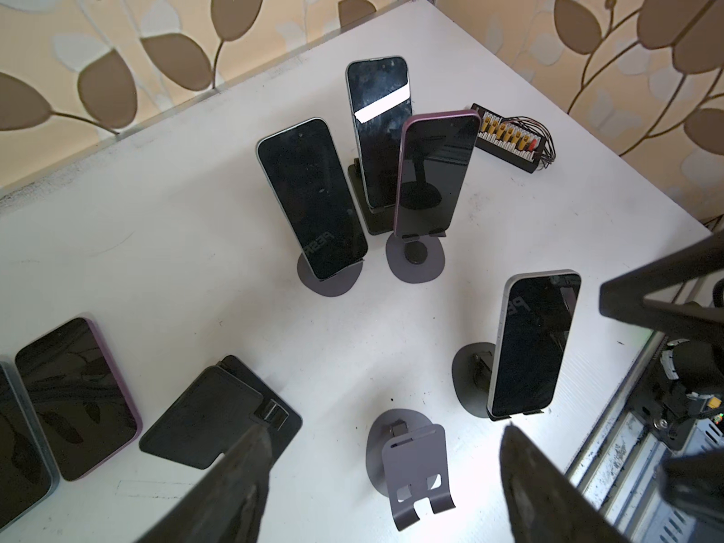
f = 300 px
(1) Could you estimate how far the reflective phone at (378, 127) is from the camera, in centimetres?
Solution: 34.7 centimetres
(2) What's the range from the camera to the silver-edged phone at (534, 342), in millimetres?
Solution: 282 millimetres
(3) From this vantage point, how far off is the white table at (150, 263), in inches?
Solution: 15.0 inches
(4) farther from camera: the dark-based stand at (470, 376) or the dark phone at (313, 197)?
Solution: the dark-based stand
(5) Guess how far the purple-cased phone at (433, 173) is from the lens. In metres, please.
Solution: 0.302 metres
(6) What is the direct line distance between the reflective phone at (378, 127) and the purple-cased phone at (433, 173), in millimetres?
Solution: 95 millimetres
